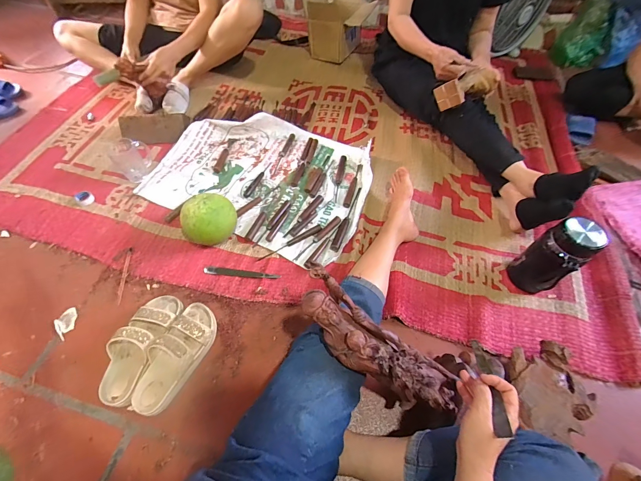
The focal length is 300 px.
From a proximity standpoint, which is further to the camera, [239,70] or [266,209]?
[239,70]

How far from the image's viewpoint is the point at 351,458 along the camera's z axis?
1.669ft

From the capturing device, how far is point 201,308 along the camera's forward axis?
0.687 metres

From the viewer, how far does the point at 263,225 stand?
0.845 m

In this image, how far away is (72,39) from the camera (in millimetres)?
1113

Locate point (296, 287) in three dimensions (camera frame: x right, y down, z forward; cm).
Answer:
(-6.2, 11.9, 75.5)

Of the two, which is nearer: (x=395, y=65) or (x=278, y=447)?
(x=278, y=447)

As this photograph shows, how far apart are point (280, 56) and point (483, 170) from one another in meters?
0.967

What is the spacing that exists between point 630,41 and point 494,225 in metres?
0.923

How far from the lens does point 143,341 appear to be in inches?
24.22

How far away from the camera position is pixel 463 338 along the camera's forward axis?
684 millimetres

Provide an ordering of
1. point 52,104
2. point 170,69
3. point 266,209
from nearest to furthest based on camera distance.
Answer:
1. point 266,209
2. point 170,69
3. point 52,104

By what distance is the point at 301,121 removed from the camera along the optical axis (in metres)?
1.102

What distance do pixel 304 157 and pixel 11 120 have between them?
3.482 feet

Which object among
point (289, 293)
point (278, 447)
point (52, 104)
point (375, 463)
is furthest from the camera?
point (52, 104)

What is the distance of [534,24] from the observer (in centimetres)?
124.8

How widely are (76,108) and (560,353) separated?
1.643 m

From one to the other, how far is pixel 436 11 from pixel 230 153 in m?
0.792

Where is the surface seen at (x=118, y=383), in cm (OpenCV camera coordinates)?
(-40.1, 28.3, 59.5)

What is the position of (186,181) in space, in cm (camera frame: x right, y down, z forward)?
(-41.4, -18.1, 92.4)

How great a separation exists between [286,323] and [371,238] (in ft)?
1.076

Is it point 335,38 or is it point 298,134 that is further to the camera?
point 335,38

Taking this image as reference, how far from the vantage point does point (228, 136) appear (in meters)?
1.036
